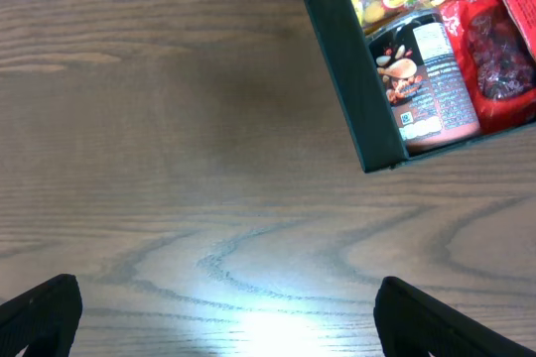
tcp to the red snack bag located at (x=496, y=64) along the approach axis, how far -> about 19.4 cm
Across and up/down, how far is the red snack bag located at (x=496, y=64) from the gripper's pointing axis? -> 21.4 cm right, 4.2 cm up
